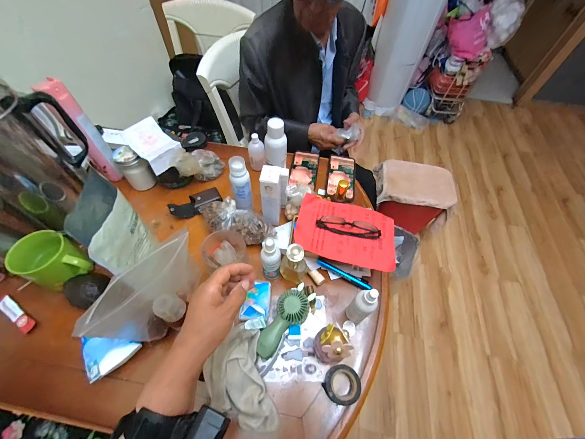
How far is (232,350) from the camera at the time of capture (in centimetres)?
39.6

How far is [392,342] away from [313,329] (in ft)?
2.731

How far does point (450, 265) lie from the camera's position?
1366 mm

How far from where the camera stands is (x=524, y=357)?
1.122 m

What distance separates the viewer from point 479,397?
103.3 centimetres

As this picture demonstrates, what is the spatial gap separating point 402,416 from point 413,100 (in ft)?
6.917

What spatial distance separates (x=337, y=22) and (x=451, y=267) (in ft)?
4.229

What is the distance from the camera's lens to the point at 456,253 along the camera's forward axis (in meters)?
1.403

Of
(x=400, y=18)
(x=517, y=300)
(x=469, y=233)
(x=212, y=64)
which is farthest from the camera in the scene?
(x=400, y=18)

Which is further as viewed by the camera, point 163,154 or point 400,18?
point 400,18

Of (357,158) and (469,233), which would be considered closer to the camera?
(469,233)

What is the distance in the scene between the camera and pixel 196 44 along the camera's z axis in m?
1.214

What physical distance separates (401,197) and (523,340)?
884mm

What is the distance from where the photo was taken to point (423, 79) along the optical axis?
1980mm

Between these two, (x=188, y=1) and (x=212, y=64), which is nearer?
(x=212, y=64)

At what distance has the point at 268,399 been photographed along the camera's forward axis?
41.1cm

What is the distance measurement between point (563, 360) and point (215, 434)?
1.600 m

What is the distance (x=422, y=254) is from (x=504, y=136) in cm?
144.9

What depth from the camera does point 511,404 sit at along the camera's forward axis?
3.340ft

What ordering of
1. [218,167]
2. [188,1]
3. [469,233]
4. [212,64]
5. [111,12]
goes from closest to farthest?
[218,167] → [212,64] → [111,12] → [188,1] → [469,233]

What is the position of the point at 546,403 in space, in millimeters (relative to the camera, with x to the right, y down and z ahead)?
(1045, 758, 1017)

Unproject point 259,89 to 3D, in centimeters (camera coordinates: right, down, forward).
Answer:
(-10.7, -42.8, 81.2)

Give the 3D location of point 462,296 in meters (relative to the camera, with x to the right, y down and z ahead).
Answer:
(0.879, 0.400, 1.277)
